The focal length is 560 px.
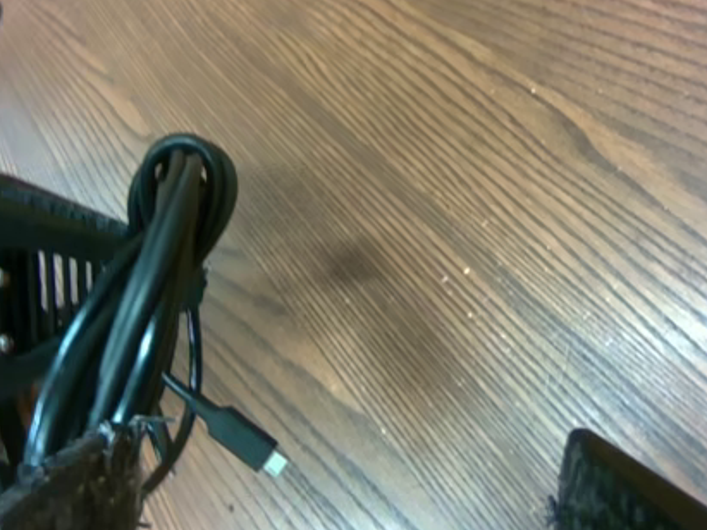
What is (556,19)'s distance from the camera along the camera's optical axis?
0.254m

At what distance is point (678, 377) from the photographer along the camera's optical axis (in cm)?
19.8

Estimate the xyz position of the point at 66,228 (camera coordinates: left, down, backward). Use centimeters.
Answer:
(8.8, -1.1, -17.1)

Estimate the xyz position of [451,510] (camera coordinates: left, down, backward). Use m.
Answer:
(-0.040, 0.099, -0.228)

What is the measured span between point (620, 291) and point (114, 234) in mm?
185

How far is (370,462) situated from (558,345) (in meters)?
0.097

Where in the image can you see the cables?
(164, 253)

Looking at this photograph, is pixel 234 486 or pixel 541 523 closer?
pixel 541 523

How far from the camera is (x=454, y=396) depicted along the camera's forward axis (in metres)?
0.238

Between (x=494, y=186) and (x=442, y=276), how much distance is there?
1.83 inches

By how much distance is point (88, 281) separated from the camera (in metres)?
0.182

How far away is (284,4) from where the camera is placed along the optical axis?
0.353m

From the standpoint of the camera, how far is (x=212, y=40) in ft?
1.254

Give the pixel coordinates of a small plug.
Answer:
[269,458]

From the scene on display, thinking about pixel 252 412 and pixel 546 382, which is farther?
pixel 252 412

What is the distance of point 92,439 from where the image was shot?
83 mm

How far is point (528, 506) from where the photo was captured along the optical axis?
21.4 centimetres

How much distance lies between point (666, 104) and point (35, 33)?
553 millimetres
